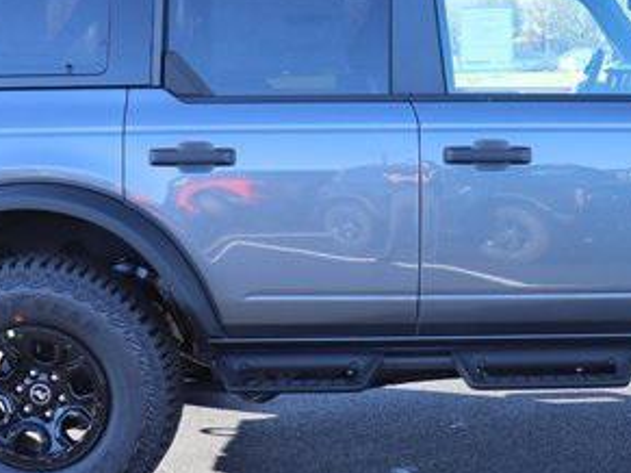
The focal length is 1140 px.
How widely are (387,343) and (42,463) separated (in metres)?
1.31

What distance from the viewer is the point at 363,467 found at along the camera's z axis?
4.75m

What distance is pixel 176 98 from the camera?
418 cm

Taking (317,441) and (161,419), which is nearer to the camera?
(161,419)

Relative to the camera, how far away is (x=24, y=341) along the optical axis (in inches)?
168

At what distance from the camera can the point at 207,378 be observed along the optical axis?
186 inches

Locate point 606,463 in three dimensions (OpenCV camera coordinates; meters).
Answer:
(1.20, 0.94, 4.62)

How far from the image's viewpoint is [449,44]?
4.17 m

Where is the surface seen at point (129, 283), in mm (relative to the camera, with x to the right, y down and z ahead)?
(-697, 176, 4424)

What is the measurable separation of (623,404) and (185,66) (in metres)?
2.70

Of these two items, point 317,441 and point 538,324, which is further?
point 317,441

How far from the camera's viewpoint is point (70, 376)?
14.1 ft

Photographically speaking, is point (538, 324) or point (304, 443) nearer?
point (538, 324)

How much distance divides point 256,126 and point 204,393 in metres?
1.52

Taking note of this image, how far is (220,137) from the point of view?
162 inches

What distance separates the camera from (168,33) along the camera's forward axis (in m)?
4.23

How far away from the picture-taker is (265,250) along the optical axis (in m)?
4.12

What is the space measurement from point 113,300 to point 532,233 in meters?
1.52

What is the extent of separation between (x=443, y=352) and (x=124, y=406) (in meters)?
1.16

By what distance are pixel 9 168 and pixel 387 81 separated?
1362mm

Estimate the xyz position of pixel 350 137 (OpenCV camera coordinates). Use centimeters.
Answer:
(12, -35, 406)
